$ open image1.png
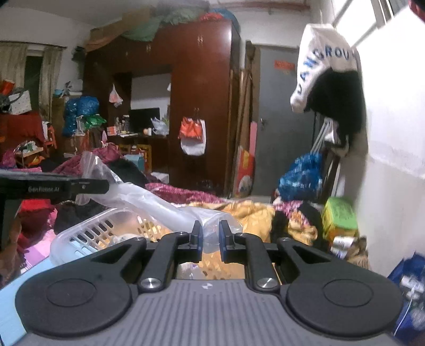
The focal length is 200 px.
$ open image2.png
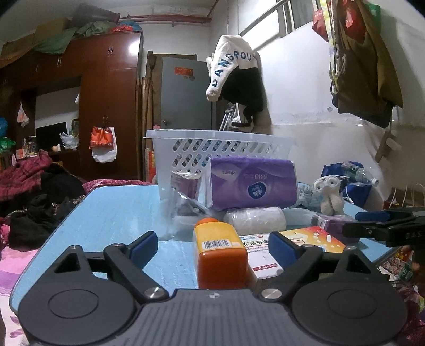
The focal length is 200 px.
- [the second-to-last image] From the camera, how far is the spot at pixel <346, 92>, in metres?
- The spot at pixel <346, 92> sits about 0.87 metres away.
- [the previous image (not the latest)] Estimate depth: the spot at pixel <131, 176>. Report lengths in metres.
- It's about 1.34 metres away.
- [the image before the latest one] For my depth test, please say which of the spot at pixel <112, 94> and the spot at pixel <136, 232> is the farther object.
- It's the spot at pixel <112, 94>.
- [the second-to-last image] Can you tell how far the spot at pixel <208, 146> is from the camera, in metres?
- Close to 2.38 metres.
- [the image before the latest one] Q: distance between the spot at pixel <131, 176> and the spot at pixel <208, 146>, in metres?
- Roughly 1.23 metres in a straight line.
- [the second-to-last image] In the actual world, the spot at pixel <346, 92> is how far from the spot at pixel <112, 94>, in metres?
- It comes to 3.05 metres.
